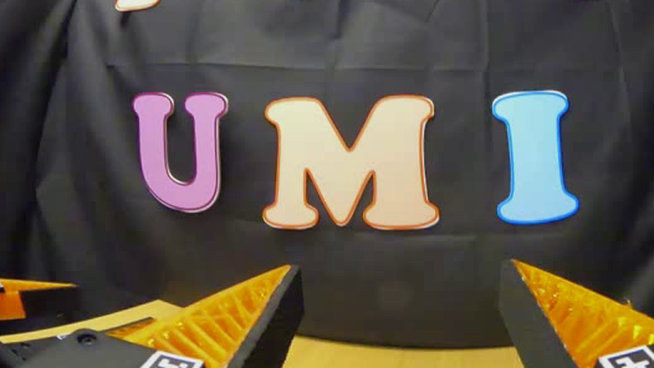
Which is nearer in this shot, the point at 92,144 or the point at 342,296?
the point at 342,296

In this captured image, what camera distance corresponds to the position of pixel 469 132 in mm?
744

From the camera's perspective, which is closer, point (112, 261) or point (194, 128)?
point (194, 128)

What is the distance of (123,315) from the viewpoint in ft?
2.887

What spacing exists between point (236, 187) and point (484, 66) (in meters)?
0.602

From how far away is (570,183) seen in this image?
0.685 meters

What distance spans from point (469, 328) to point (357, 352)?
24.5cm

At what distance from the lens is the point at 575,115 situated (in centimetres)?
68.0

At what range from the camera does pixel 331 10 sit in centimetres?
81.1

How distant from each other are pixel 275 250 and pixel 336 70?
45.4cm

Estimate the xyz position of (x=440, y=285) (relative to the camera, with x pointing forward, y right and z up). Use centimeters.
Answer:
(76.1, 21.7, -24.2)

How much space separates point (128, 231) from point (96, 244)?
15.7 centimetres

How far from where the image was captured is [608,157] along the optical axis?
659mm

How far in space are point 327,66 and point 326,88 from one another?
57 millimetres

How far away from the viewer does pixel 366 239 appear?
793 mm

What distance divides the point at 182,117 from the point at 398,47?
1.715 ft

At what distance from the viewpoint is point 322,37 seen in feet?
2.666

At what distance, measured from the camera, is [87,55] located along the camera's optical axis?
941 millimetres

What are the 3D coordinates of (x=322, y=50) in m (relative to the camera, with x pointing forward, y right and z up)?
(0.811, -0.015, 0.324)

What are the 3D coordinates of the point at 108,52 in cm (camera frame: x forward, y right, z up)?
(93.4, -63.3, 36.0)

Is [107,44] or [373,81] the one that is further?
[107,44]
